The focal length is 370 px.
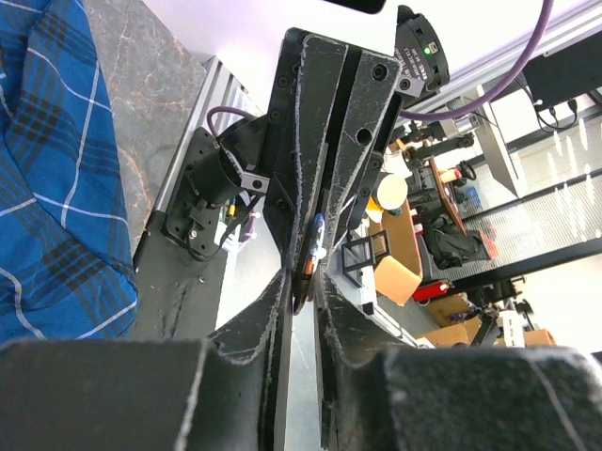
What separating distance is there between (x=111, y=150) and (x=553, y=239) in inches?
164.04

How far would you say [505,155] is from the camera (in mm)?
897

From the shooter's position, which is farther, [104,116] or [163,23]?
[163,23]

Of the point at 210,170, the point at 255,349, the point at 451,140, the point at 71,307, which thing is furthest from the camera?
the point at 451,140

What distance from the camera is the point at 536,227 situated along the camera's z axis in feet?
12.144

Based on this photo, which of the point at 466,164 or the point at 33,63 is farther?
the point at 466,164

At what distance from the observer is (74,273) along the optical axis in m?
0.293

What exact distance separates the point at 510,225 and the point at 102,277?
4.233 metres

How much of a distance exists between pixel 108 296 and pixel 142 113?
25.1 centimetres

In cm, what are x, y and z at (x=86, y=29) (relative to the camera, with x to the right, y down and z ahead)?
(-24.3, -21.8, 40.2)

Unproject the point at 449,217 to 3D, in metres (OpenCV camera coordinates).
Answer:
(1.471, -0.096, 3.789)

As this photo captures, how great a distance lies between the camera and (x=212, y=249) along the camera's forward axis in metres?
0.459

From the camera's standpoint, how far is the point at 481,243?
3945mm

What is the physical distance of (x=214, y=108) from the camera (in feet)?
1.899

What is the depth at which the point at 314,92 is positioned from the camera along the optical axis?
17.9 centimetres

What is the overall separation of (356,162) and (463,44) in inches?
24.33

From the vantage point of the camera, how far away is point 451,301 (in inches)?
161.24
